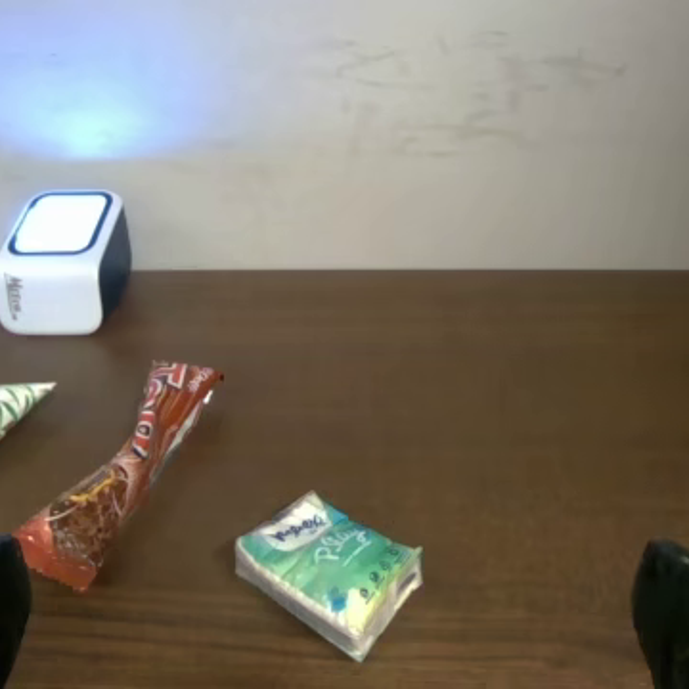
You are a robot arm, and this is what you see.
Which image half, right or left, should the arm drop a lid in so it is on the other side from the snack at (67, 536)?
Right.
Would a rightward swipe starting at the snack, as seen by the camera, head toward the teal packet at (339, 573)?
Yes.
